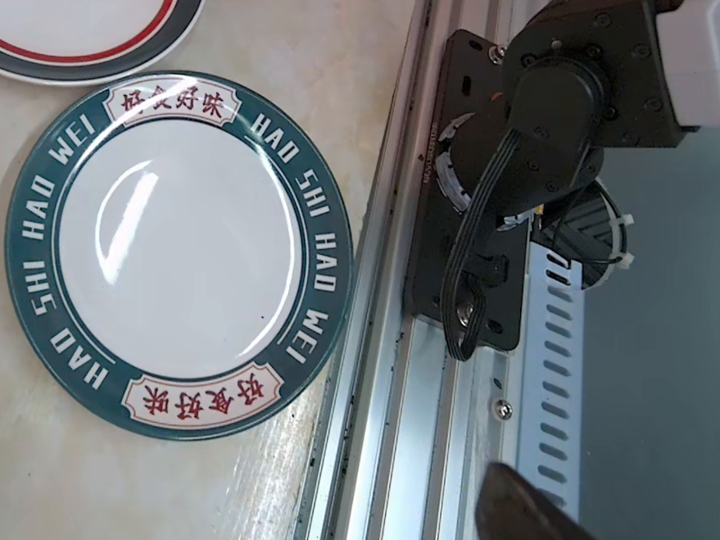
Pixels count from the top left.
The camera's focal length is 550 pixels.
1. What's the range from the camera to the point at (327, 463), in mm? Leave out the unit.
303
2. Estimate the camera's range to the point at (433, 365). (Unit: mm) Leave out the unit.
345
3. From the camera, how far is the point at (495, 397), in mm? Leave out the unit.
356
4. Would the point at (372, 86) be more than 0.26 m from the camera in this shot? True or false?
true
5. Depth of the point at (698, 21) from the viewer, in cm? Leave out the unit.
23.0
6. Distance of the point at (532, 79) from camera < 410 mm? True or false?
true
